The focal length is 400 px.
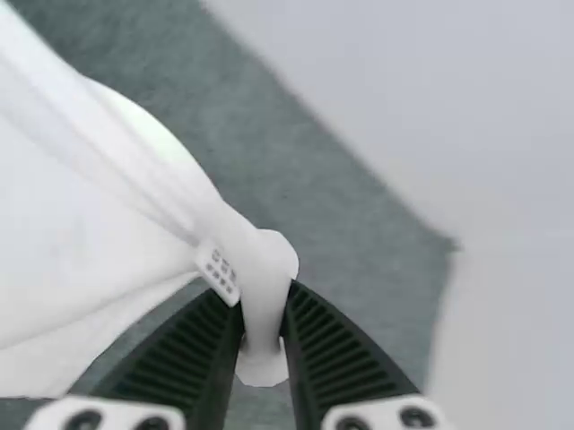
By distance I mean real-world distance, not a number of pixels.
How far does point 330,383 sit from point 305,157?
0.39 m

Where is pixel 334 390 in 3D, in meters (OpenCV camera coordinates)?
(0.008, 0.037, 0.085)

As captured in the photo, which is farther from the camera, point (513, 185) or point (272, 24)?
point (513, 185)

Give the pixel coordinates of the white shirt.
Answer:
(108, 233)

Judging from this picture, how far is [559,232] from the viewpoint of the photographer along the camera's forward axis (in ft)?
1.71

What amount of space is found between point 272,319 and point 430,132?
398 millimetres

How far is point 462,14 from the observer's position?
1.132ft

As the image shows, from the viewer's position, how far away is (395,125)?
472mm

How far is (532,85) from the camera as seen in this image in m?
0.38

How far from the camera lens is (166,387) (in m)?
0.08

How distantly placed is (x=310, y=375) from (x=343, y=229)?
1.287ft

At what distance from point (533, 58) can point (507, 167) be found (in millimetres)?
145

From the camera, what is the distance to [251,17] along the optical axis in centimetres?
41.8

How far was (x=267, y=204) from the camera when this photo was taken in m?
0.41

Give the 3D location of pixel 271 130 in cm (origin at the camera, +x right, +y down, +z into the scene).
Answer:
(-2.6, -9.2, 43.5)

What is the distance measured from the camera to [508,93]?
392mm

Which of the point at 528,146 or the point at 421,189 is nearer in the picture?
the point at 528,146

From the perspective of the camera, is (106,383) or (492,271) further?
(492,271)
